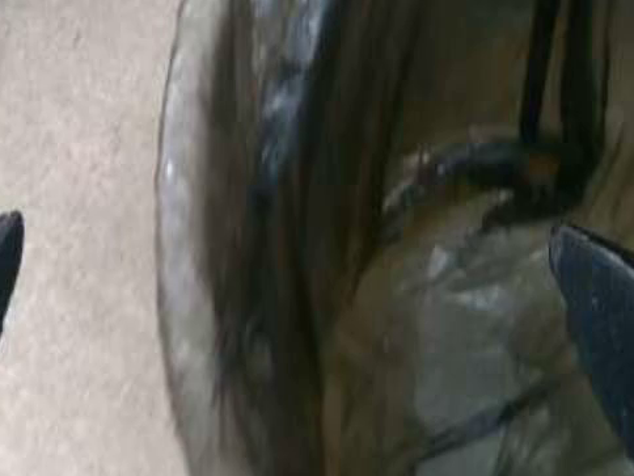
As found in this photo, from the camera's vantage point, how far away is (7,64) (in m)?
0.442

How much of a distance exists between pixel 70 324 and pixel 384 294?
190 mm

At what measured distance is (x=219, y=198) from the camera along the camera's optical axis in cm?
12.8

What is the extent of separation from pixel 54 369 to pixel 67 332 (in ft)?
0.061

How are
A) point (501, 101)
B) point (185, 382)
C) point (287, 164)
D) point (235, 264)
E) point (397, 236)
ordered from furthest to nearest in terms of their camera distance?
point (397, 236) > point (501, 101) > point (287, 164) > point (235, 264) > point (185, 382)

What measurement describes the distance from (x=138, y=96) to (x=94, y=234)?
8.0 centimetres

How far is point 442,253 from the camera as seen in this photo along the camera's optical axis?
371 mm

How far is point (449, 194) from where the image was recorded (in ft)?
1.142

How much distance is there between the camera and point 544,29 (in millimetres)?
278

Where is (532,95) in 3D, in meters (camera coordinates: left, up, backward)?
(-0.095, 0.048, -0.306)

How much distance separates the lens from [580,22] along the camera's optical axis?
275 millimetres

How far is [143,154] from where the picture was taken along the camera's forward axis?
0.415 m

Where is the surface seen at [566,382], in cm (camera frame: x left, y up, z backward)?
(-13.0, -5.7, -36.1)

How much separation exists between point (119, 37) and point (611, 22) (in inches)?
12.25

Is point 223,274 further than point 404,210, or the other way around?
point 404,210

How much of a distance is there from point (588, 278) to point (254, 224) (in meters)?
0.069

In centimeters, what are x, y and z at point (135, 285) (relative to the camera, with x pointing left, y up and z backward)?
(11.2, -2.2, -38.8)

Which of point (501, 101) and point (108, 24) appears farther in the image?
point (108, 24)

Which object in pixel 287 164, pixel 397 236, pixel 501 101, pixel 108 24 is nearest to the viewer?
pixel 287 164

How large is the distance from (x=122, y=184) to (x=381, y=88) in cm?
21.6

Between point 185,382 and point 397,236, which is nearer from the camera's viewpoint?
point 185,382

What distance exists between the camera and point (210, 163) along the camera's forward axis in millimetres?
127

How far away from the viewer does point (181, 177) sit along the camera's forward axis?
0.393ft
